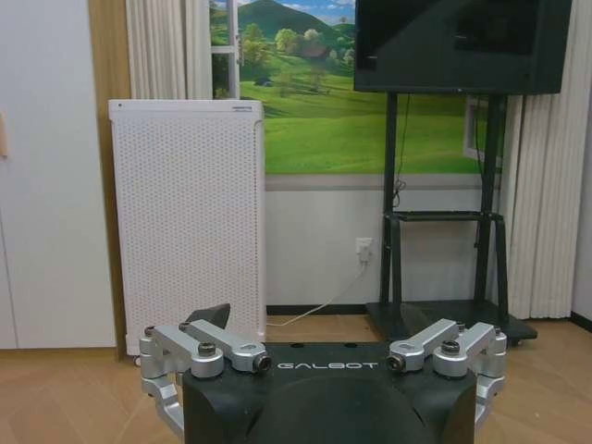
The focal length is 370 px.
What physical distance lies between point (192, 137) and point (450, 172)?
1337 millimetres

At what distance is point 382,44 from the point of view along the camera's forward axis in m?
1.561

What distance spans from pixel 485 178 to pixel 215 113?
135.4 centimetres

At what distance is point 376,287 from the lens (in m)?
2.025

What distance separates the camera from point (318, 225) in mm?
1956

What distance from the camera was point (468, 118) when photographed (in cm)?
188.4

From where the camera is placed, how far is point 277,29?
1781 mm

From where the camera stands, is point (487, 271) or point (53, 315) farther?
point (487, 271)

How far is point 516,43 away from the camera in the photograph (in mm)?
1602

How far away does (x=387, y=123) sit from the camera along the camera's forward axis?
1.765m

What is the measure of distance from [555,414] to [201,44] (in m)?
2.013

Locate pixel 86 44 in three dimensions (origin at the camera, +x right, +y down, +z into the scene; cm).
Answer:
(-76.9, -66.2, 130.2)

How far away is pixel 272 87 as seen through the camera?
5.996 ft

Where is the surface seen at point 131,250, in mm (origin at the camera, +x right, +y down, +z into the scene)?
(-650, 88, 1410)

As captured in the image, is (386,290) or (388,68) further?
(386,290)

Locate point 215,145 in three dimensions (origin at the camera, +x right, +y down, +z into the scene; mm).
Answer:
(-309, -306, 1355)

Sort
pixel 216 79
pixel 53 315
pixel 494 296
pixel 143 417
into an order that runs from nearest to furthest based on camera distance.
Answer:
pixel 143 417 < pixel 53 315 < pixel 216 79 < pixel 494 296

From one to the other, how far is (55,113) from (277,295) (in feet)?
4.308

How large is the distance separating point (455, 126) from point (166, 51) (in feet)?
4.797

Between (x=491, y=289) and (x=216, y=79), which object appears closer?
(x=216, y=79)

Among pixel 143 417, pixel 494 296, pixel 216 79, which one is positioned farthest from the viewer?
pixel 494 296

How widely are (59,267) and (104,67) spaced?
806mm

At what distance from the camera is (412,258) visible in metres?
2.002
